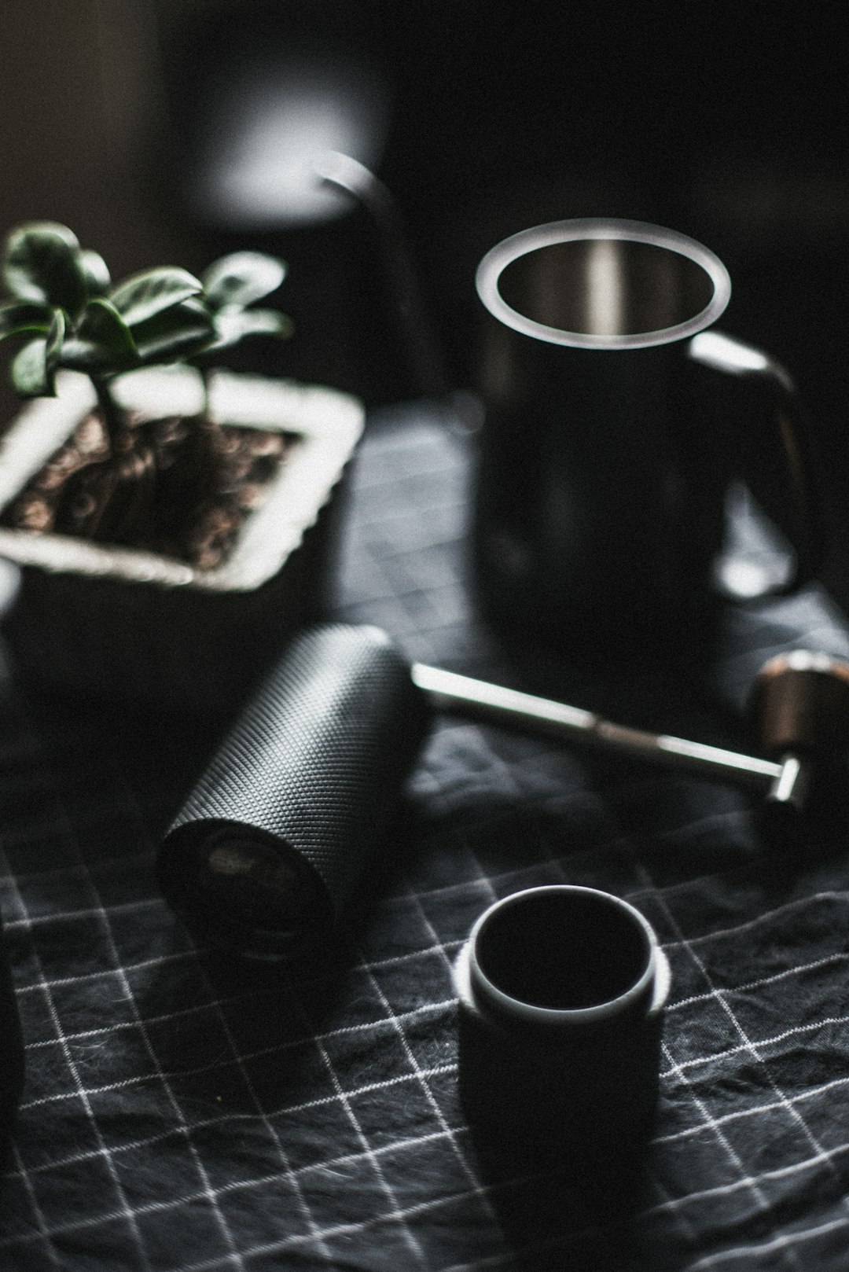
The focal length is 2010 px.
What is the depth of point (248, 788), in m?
0.544
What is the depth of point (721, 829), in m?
0.606
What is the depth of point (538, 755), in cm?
63.6
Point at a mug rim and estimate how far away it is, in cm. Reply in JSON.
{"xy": [600, 232], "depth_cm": 64.9}
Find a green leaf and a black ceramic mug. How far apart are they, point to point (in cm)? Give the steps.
Green leaf: pixel (153, 292), depth ≈ 57.6 cm
Black ceramic mug: pixel (621, 436), depth ≈ 61.5 cm
Offset across the image ≈ 14.3 cm
Depth offset = 61.5 - 57.6 = 3.9 cm
Distance = √(offset across the image² + depth offset²) = √(14.3² + 3.9²) = 14.8 cm
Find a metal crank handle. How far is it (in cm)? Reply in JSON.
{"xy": [614, 736], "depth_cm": 61.5}
